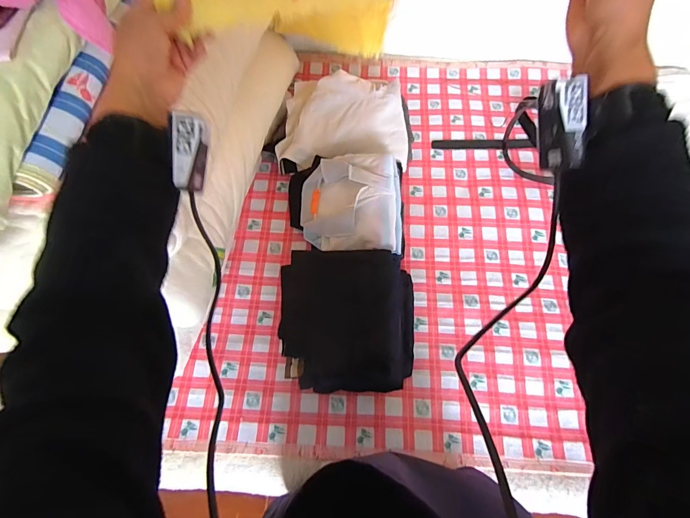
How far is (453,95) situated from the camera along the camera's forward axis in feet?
3.83

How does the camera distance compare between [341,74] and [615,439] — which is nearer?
[615,439]

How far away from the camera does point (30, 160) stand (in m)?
0.42

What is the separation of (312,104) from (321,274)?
20.95 inches

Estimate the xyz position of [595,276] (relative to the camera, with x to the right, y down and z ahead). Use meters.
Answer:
(0.200, 0.014, 0.284)

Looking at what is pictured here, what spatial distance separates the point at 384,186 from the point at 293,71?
19.53 inches

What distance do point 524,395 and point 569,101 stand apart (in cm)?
73.8

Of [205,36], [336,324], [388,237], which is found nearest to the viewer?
[205,36]

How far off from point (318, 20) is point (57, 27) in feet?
2.62

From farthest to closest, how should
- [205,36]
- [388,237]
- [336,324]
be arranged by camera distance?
[388,237] → [336,324] → [205,36]

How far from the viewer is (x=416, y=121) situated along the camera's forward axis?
112.6 centimetres

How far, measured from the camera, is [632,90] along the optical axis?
272 millimetres

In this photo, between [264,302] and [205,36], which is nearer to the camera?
[205,36]

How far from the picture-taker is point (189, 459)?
79.1 cm

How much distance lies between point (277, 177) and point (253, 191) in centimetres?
8.6

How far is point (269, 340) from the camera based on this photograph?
2.917 ft

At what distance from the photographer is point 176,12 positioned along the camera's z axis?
33.5 cm

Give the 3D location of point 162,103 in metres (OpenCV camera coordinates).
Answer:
(-0.173, -0.148, 0.337)

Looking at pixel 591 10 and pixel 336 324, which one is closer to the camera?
pixel 591 10

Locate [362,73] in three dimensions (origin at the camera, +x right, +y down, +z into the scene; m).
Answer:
(0.058, -0.629, 1.208)

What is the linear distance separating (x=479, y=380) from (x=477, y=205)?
475 mm

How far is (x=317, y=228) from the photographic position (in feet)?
2.97

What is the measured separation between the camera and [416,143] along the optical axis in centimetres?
109.3
